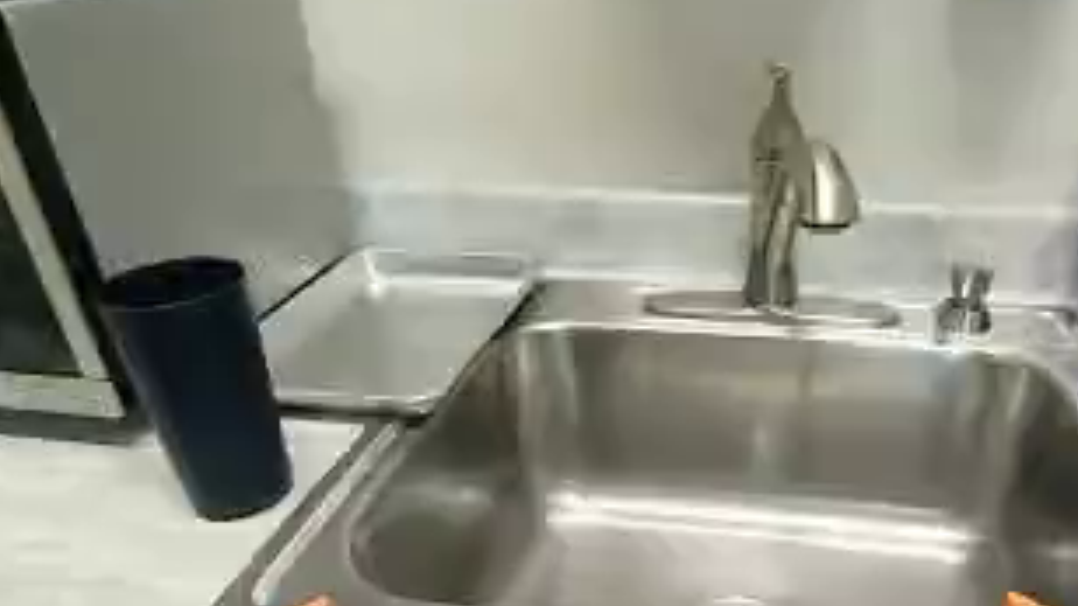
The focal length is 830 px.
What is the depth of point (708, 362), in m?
0.786
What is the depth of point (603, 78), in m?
0.821
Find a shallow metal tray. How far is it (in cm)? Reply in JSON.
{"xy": [393, 331], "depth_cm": 78.2}
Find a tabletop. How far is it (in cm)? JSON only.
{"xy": [40, 558], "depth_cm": 54.0}
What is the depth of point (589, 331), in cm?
79.3
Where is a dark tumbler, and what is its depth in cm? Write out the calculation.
Location: (194, 394)
Endpoints: (164, 262), (237, 515)
Apparent size = sqrt((237 - 164)**2 + (515 - 262)**2) = 263 px
Actual size ~ 17.1 cm
Distance = focal length * actual size / apparent size = 830 * 17.1 / 263 = 54.0 cm
